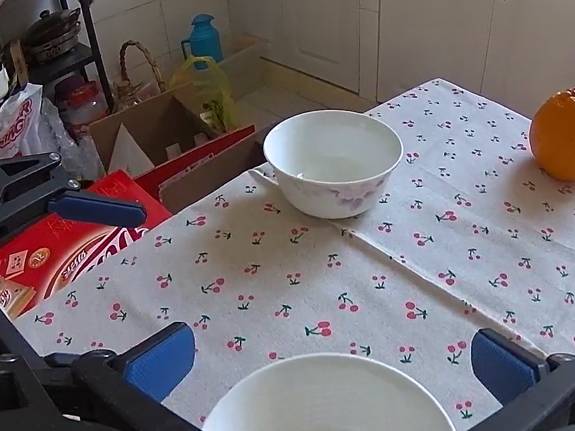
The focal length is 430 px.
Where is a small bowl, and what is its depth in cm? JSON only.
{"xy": [334, 160], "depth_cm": 38.9}
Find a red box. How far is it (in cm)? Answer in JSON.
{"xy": [38, 262], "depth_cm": 51.2}
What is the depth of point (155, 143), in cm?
104.8
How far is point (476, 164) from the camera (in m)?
0.414
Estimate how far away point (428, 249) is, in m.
0.335
